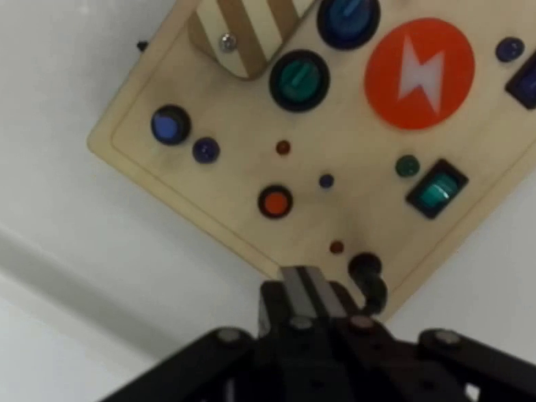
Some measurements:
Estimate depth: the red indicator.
8.2 inches.
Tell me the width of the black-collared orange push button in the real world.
0.5 inches.
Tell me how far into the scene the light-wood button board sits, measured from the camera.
8.0 inches.
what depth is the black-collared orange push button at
7.8 inches.
